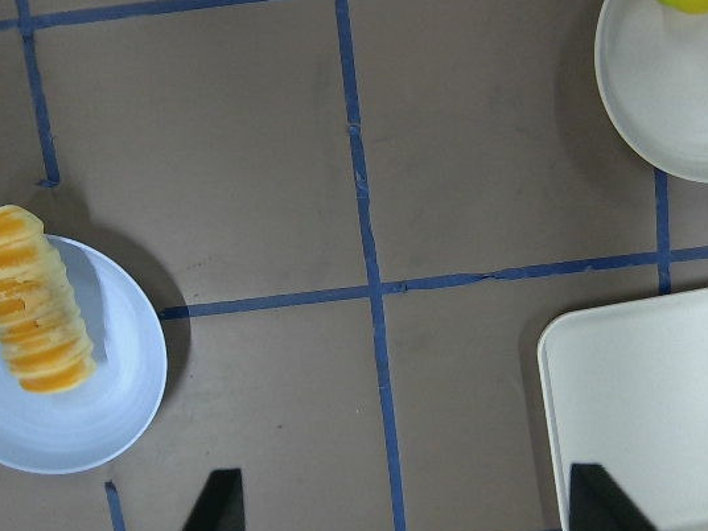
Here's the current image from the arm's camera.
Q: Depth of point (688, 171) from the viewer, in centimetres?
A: That's 47.1 cm.
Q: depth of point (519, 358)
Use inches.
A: Estimated at 20.2 in.
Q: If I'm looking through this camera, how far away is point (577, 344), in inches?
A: The depth is 20.0 in.
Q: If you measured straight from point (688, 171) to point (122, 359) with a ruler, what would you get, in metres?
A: roughly 0.479 m
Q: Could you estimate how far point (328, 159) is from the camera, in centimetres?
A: That's 48.8 cm.
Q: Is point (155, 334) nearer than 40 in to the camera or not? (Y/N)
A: Y.
